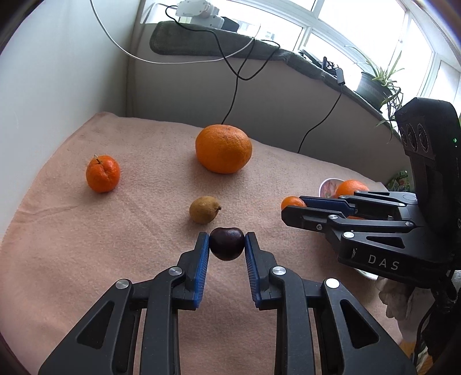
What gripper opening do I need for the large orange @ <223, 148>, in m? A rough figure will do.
Around 0.07 m across.
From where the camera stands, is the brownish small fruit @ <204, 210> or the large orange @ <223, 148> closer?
The brownish small fruit.
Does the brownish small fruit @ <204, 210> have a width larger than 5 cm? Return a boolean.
false
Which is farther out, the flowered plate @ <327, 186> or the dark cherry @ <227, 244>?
It's the flowered plate.
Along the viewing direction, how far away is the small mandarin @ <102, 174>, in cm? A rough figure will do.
Close to 15 cm.
